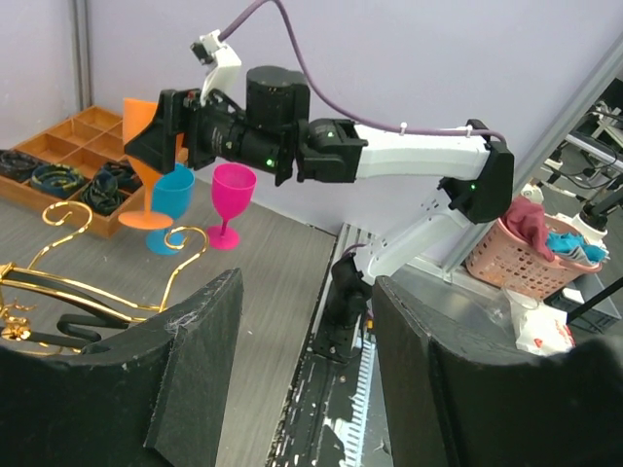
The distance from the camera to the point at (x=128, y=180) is 761mm.
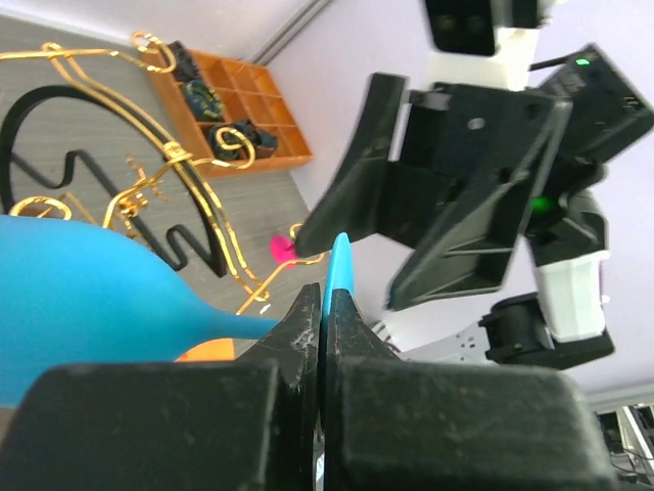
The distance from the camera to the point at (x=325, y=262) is 930mm.
